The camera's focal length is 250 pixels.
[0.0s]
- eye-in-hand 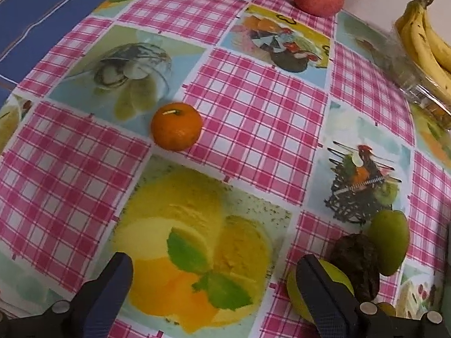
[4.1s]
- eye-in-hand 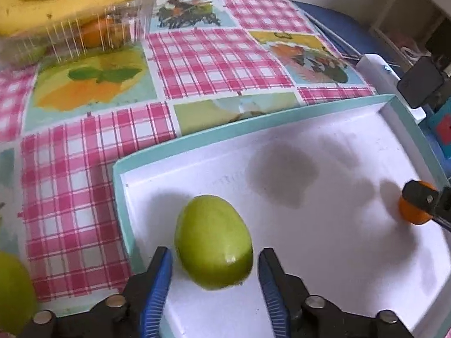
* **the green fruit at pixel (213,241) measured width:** 34 mm
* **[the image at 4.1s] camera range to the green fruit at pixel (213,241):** 104 mm
